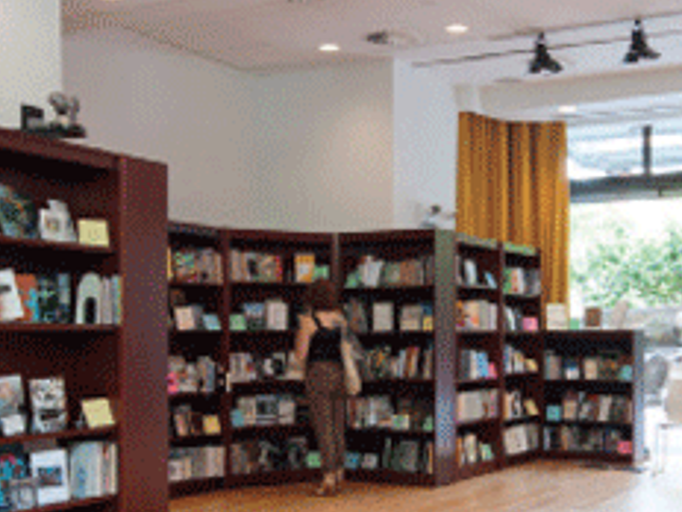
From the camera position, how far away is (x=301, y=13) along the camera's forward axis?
26.4ft

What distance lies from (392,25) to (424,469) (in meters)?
3.61

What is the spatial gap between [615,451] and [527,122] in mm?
3571

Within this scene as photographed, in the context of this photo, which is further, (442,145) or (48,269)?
(442,145)

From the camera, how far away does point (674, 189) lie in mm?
10459

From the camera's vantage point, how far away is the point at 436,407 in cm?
830

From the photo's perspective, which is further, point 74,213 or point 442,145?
point 442,145

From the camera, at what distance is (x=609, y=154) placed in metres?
10.9

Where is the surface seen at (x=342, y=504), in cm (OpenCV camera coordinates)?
(1, 184, 744)

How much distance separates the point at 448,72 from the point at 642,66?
181cm

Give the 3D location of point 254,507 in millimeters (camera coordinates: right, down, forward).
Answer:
(-622, 1829, 7377)

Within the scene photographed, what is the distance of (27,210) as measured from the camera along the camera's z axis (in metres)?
5.02

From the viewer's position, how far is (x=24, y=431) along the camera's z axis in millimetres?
4679

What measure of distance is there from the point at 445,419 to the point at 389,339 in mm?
926

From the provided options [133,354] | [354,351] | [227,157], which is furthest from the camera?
[227,157]

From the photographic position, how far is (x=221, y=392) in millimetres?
8238

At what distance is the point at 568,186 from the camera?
1079 centimetres

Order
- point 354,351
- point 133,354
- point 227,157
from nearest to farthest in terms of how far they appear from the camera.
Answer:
point 133,354 → point 354,351 → point 227,157

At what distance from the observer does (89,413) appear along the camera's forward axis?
4.98m

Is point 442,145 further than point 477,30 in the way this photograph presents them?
Yes

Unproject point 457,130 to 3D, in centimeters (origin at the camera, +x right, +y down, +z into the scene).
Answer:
(117, -123, 1024)

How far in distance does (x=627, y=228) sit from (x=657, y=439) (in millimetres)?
2347

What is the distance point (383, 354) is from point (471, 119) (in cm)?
284
